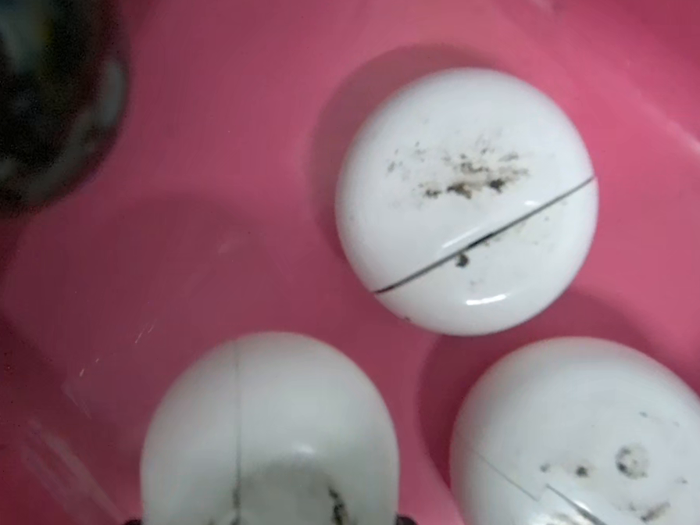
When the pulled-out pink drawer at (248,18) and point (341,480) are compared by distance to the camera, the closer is point (341,480).
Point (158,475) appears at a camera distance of three inches.
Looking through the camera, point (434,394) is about five inches away.
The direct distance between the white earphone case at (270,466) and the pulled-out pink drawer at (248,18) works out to four inches.
